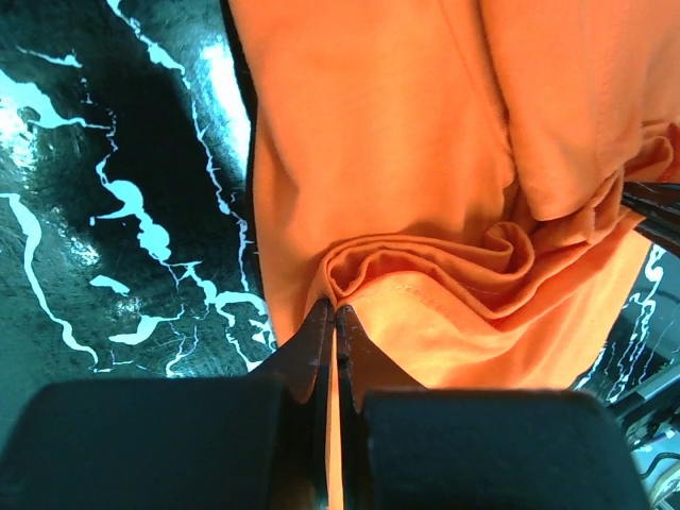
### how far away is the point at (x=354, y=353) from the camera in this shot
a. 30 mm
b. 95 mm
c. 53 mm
b

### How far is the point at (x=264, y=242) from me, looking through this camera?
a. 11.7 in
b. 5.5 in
b

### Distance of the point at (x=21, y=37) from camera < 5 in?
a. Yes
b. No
a

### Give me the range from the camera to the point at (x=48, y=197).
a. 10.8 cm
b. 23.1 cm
a

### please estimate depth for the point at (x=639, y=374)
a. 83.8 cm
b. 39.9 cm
b

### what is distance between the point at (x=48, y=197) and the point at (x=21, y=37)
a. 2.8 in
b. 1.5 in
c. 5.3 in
b

